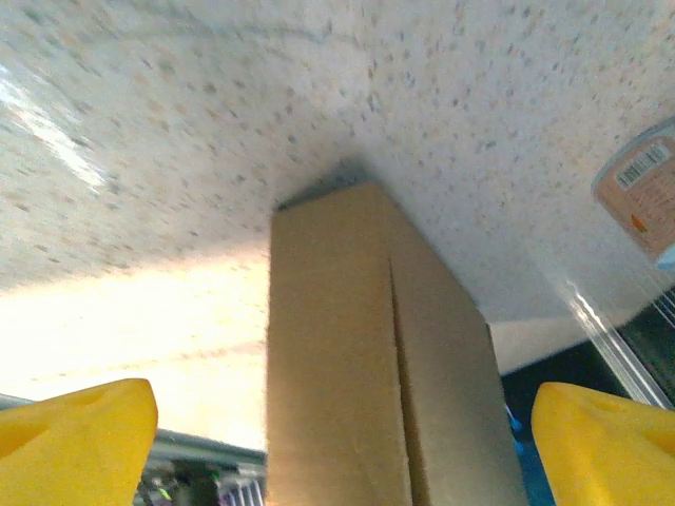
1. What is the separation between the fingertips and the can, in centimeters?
24.0
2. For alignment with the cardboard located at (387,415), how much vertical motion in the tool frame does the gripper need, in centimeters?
down 4.2
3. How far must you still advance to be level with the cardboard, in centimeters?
3.3
